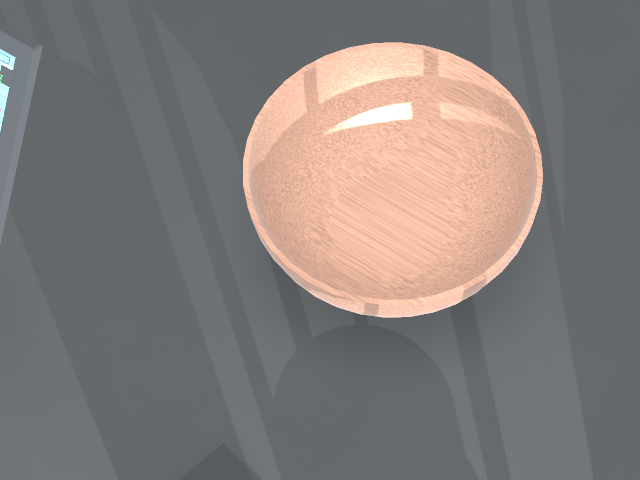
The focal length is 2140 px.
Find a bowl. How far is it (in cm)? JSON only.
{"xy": [392, 178], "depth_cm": 120.2}
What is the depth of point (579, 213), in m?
1.195
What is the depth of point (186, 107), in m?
1.228
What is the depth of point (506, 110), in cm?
116.1
